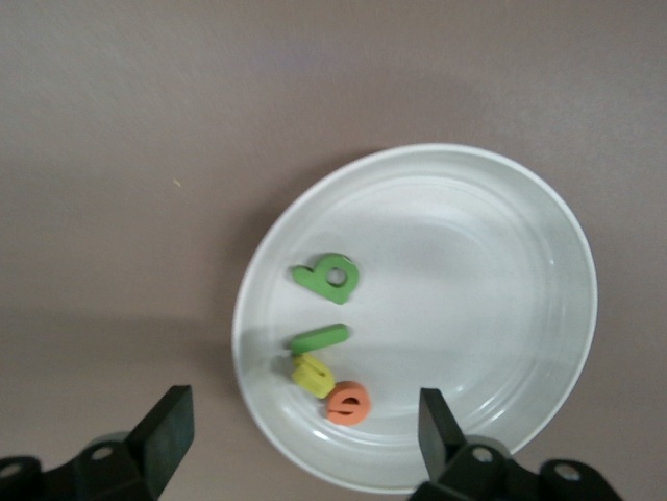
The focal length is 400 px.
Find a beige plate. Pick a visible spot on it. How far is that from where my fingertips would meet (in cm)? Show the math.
Where the fingertips would meet: at (309, 399), depth ≈ 16.4 cm
Beige plate: at (521, 313), depth ≈ 23.7 cm
Ahead = object depth - fingertip depth = 23.7 - 16.4 = 7.3 cm
Right of the fingertips ≈ 12.0 cm
Down from the fingertips ≈ -2.3 cm
Total distance = √(ahead² + right² + down²) = √(7.3² + 12.0² + (-2.3)²) = 14.2 cm
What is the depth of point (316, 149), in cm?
20.6
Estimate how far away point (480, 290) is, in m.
0.23
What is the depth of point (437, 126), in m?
0.21
